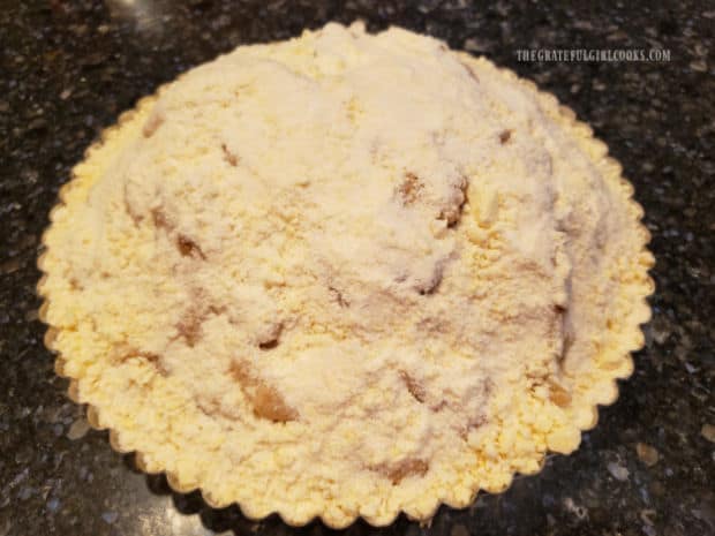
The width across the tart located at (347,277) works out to 26.0 cm.
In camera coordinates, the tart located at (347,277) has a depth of 34.7 cm.
